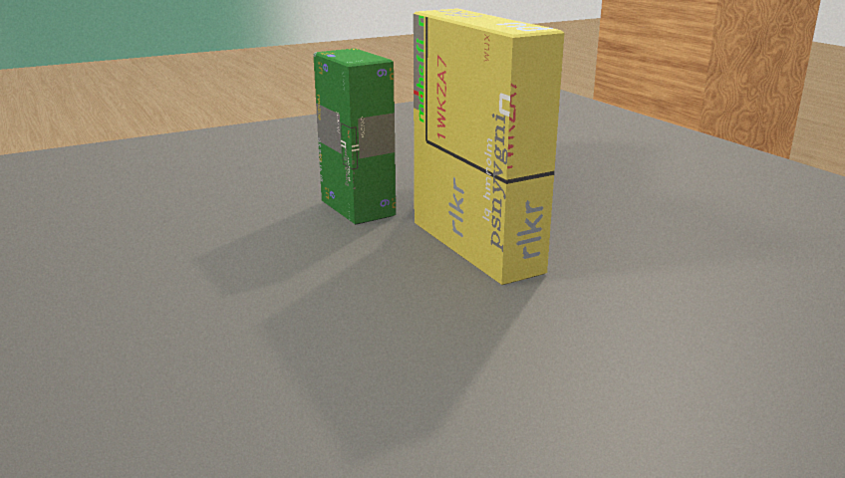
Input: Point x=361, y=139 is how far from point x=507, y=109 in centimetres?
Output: 8
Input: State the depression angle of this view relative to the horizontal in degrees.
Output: 24
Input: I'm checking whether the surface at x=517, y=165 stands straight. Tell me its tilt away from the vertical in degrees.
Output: 0
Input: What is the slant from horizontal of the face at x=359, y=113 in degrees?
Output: 90
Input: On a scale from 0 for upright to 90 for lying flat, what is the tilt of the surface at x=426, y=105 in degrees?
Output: 0
